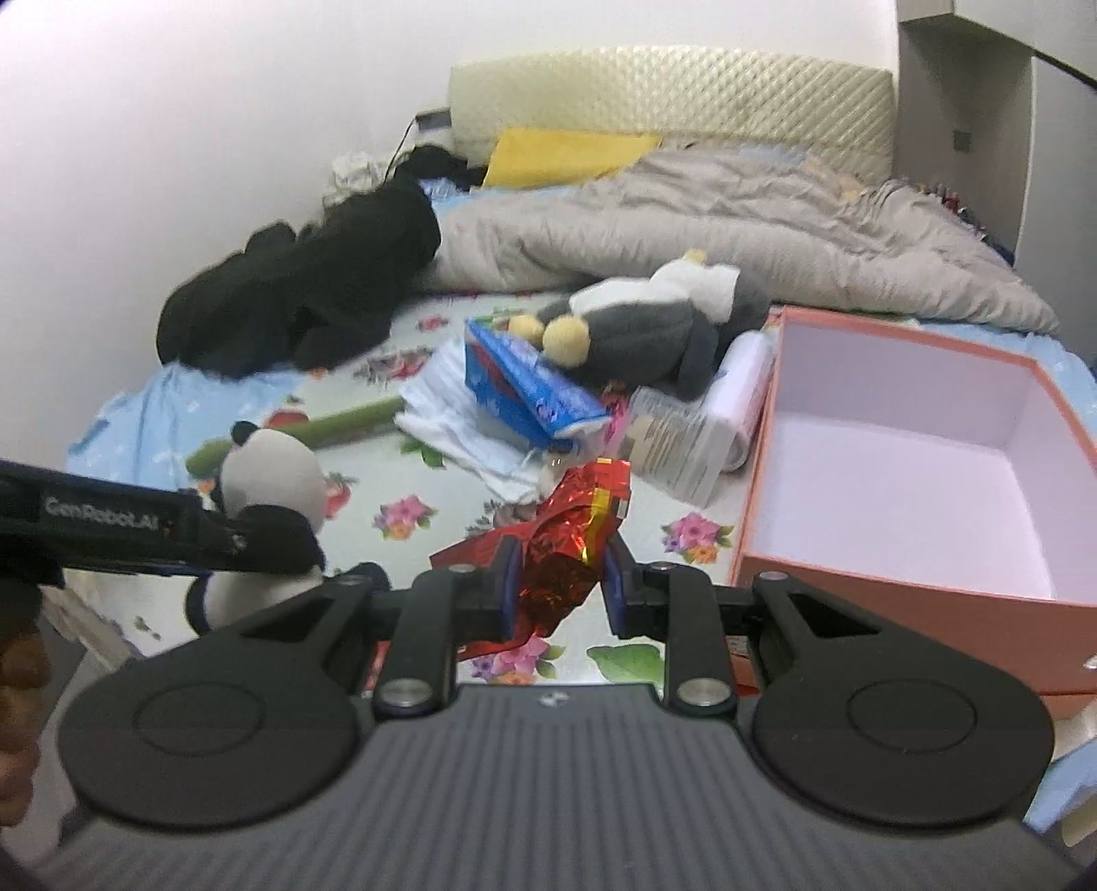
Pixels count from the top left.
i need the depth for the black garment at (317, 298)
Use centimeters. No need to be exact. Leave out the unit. 68
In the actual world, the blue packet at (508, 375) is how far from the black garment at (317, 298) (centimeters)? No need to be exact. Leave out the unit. 41
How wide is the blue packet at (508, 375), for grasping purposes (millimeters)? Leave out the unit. 72
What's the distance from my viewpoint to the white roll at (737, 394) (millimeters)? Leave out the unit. 466
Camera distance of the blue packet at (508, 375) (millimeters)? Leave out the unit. 460
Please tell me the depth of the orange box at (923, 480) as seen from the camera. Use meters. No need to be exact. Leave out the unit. 0.40
